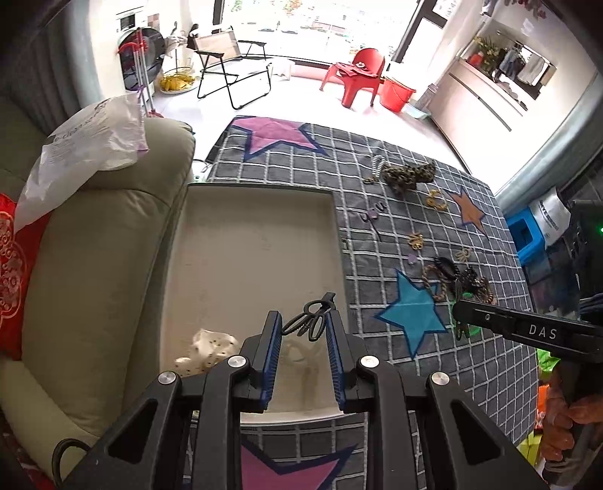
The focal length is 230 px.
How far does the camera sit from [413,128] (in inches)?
69.23

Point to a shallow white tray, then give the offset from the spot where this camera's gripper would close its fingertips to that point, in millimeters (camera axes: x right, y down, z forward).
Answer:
[211,241], offset (-122, -56, 161)

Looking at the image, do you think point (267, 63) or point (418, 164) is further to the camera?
point (267, 63)

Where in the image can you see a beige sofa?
[94, 264]

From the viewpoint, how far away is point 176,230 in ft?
0.854

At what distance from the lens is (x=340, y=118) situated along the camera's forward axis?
152.1 cm

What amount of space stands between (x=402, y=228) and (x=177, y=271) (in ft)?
1.165

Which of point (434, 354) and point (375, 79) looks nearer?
point (434, 354)

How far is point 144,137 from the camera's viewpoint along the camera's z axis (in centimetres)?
34.9

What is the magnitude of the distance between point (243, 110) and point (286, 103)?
0.345 metres

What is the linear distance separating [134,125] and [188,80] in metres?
1.788

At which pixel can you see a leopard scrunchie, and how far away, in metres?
[409, 173], 0.379 metres

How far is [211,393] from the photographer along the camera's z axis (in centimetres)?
5.8

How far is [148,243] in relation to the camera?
404 mm

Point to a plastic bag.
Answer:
[91,147]

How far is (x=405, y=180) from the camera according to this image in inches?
14.91

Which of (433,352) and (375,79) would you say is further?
(375,79)

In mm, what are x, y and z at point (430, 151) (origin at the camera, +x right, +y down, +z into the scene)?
(1076, -905, 1627)

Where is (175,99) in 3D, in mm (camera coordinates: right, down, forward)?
(-1020, -1257, 1316)

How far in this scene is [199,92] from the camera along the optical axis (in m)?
1.373

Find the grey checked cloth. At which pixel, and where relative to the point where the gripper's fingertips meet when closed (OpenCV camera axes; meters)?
[358, 166], offset (0.106, -0.214, 0.292)

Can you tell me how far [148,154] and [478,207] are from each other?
2.703ft
